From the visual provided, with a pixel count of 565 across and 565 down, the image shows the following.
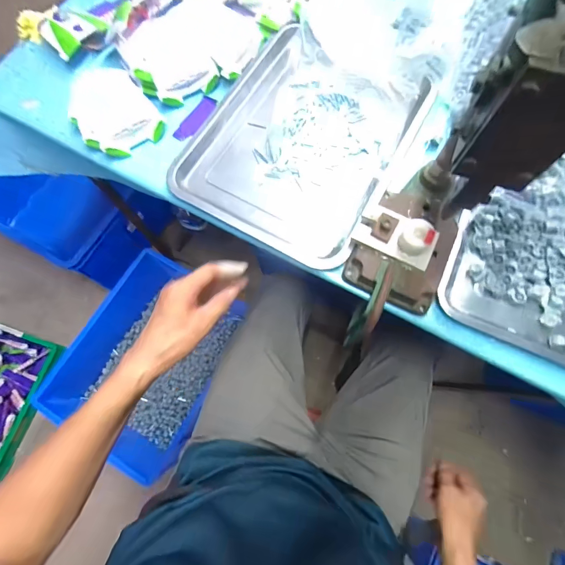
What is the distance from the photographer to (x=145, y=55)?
1.641ft

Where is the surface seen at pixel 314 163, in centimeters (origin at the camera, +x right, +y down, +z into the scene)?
(4.7, -17.7, 49.7)

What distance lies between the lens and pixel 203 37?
53.8 centimetres

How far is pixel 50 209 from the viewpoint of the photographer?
1.33 m

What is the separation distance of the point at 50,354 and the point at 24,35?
871 mm

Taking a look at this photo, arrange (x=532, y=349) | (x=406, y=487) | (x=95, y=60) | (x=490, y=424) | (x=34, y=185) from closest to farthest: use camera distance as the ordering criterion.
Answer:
(x=532, y=349) < (x=406, y=487) < (x=95, y=60) < (x=490, y=424) < (x=34, y=185)

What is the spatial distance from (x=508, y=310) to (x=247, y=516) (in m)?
0.39

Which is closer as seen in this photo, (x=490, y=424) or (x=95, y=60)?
(x=95, y=60)

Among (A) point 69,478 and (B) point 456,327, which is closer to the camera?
(A) point 69,478

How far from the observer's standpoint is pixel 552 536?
103.5cm

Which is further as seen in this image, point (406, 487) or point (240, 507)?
point (406, 487)

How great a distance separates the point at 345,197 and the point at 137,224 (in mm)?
853

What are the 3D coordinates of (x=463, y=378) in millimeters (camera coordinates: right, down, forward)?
(560, 298, 1032)

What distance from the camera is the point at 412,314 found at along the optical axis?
16.90 inches

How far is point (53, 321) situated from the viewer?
116.5 cm

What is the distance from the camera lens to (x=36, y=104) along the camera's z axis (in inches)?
20.78

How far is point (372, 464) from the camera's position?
51.3 cm

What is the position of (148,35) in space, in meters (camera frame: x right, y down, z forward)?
(-0.209, -0.385, 0.520)

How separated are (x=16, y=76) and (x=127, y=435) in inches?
37.11

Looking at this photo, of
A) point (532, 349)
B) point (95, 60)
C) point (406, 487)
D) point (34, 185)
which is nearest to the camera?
point (532, 349)

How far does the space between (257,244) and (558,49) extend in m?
0.35

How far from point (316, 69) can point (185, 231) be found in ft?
2.83

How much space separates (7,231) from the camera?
123.2 centimetres
